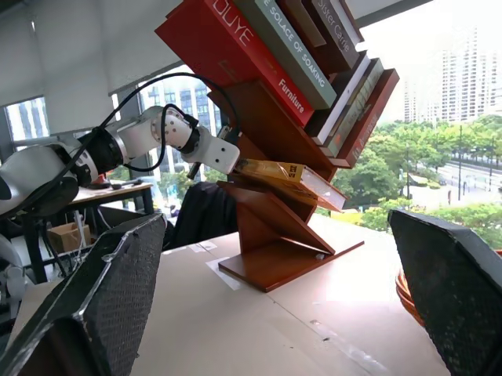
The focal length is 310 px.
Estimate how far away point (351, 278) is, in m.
0.512
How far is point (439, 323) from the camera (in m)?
0.075
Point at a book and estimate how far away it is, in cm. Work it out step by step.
Location: (265, 16)
Opposite edges: (276, 57), (300, 39)
Size in pixels = √((300 − 276)² + (57 − 39)²) = 30 px
Real size ≈ 3.8 cm
Depth = focal length × real size / size in pixels = 310 × 3.8 / 30 = 39.3 cm
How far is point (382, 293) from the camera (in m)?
0.459
